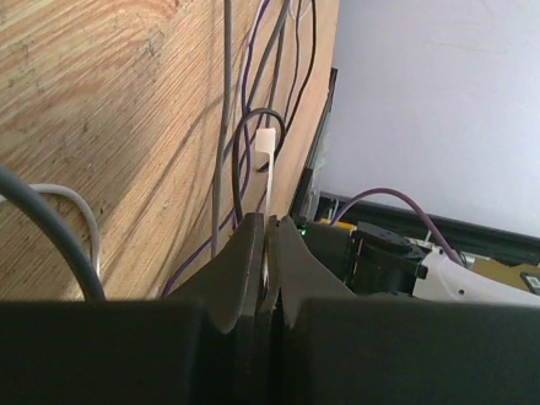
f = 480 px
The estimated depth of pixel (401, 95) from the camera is 72.1 centimetres.
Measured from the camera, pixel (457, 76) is 68.0 centimetres away.
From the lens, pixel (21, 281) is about 10.1 centimetres away.
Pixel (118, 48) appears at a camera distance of 11.6 centimetres.
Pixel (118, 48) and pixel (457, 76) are 65.7 centimetres apart.
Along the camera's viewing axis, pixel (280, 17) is 27.6 centimetres out.
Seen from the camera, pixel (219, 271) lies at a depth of 9.6 centimetres.
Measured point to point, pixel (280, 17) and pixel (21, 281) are 22.3 centimetres apart.
